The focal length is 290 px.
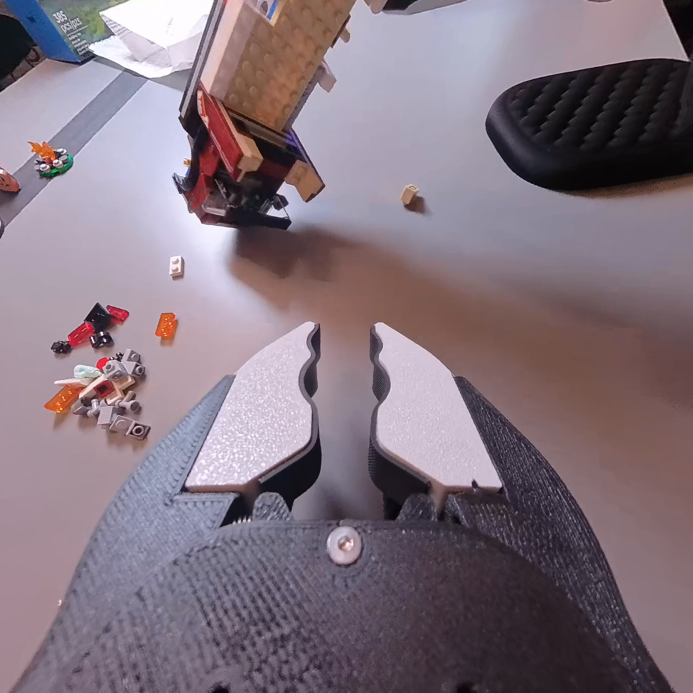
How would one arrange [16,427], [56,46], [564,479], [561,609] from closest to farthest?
[561,609] → [564,479] → [16,427] → [56,46]

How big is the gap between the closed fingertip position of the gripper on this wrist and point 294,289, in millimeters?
72

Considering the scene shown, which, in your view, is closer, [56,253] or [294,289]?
[294,289]

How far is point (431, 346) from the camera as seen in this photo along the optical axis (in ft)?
0.57

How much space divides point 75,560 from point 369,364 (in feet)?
0.56

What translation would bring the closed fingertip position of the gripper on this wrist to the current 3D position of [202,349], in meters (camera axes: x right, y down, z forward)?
(-0.091, 0.011, 0.040)

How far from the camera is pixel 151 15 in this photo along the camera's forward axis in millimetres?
342

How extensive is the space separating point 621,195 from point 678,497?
7.97 inches

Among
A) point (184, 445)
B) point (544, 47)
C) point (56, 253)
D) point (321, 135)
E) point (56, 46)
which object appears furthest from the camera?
point (56, 46)

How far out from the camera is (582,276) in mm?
185

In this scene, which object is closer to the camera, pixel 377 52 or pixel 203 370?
pixel 203 370

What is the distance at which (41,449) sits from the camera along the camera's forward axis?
6.44 inches

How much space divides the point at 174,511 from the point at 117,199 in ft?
1.00

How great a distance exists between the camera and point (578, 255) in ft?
0.63

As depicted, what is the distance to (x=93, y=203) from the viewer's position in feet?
0.84

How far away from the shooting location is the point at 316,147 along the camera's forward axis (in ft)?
0.87

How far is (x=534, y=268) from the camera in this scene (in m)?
0.19

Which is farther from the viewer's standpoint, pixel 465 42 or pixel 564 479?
pixel 465 42

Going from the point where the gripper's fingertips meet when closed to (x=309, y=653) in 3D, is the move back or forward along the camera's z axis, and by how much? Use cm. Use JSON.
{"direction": "back", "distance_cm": 10.5}

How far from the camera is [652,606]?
0.12 metres

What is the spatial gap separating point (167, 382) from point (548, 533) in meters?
0.19

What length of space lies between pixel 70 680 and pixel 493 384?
0.17 m

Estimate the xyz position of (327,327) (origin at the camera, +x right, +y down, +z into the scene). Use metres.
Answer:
(-0.012, -0.012, 0.184)

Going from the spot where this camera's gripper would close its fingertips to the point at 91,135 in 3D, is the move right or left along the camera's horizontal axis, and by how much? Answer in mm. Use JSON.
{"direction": "left", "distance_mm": 267}

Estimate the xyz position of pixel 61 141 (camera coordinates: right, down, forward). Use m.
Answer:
(-0.296, -0.214, 0.303)

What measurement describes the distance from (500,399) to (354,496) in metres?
0.09

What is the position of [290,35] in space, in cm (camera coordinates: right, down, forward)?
(-2.7, -15.0, 14.0)
